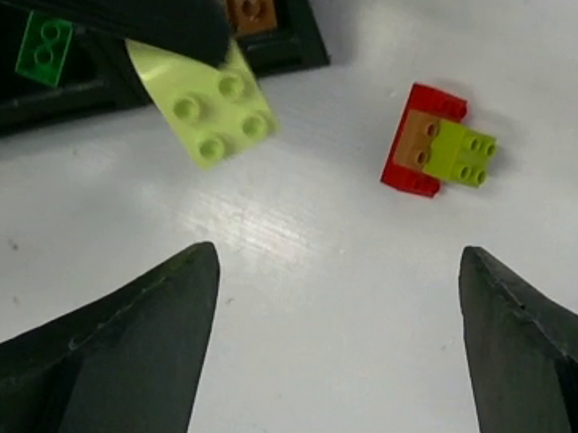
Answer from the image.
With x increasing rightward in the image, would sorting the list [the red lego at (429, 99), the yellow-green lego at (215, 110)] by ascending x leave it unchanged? No.
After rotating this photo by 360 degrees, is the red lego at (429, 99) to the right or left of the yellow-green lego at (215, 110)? Right.
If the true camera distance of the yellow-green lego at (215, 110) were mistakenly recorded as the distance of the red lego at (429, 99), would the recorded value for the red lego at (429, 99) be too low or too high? Too low.
